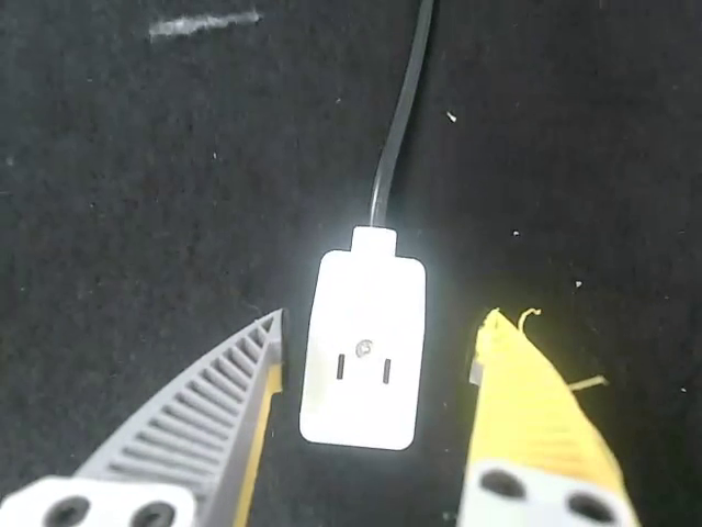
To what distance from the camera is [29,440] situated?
0.459ft

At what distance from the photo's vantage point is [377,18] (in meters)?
0.152

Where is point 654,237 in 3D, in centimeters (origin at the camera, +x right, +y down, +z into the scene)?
(9.5, -0.6, 15.1)

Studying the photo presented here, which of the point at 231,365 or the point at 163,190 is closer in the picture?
the point at 231,365

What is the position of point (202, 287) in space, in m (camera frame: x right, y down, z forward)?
(-0.039, 0.009, 0.145)

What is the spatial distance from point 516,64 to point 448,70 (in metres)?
0.021

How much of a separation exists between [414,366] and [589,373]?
0.063m

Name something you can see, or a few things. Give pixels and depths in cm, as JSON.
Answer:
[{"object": "white outlet socket", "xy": [365, 352], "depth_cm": 12.1}]

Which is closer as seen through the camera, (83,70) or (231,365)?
(231,365)

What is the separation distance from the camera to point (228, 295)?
145 mm

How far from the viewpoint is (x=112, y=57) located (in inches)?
5.81

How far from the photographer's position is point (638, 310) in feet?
0.490

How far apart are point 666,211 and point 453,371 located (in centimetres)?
8.1

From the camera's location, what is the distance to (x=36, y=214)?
144 millimetres

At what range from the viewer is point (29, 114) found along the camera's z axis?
14.5cm

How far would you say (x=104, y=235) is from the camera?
144mm

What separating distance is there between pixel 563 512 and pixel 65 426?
0.430 feet
